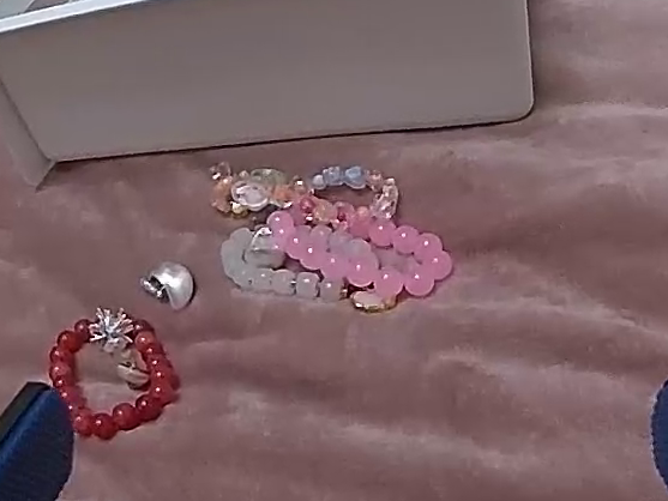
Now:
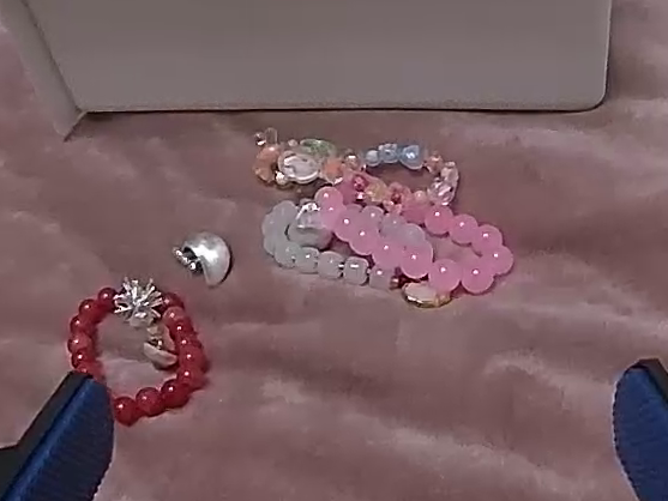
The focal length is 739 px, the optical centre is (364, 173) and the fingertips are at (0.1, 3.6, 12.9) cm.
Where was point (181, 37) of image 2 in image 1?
[135, 85]
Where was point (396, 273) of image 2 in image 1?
[344, 284]
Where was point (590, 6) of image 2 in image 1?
[509, 23]
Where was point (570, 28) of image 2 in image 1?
[492, 45]
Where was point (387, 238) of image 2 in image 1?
[334, 253]
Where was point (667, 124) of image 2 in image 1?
[590, 125]
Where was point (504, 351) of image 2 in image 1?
[445, 347]
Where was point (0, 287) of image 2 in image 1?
out of view
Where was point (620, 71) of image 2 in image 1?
[547, 81]
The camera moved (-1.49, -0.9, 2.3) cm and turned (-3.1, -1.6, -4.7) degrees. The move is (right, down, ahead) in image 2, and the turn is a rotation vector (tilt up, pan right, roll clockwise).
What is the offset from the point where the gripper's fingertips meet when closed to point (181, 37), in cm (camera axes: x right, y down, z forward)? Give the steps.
In image 1: (135, 85)
Lens distortion: too large to triangulate
Estimated depth ≈ 33.9 cm
Right of the camera ≈ -8.7 cm
Down from the camera ≈ -6.5 cm
Offset = (right, down, depth) - fingertips = (-8.7, -6.5, 33.9) - (0.1, 3.6, 12.9) = (-8.8, -10.1, 21.0) cm
Would the fingertips close on that exact spot? no
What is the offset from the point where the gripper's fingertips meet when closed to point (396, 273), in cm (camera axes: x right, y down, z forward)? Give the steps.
In image 1: (344, 284)
Lens distortion: small
Corrected for the turn = (344, 284) rotated by (3.1, 1.6, 4.7) degrees = (357, 242)
Parallax in x = 357 - 396 = -39 px
Pixels from centre = 357 - 364 = -7 px
Depth = (focal length * move right - pixels from centre * move ahead) / parallax = (739 * (-1.49) - (-7) * 2.3) / (-39) = (-1101.11 - (-16.1)) / (-39) = -1085.01 / (-39) = 27.8 cm
Right of the camera = (x - centre x) * depth / focal length = (396 - 364) * 27.8 / 739 = 1.2 cm
Down from the camera = (y - centre y) * depth / focal length = (273 - 173) * 27.8 / 739 = 3.8 cm
Offset = (right, down, depth) - fingertips = (1.2, 3.8, 27.8) - (0.1, 3.6, 12.9) = (1.1, 0.2, 14.9) cm
Would the fingertips close on that exact spot? no
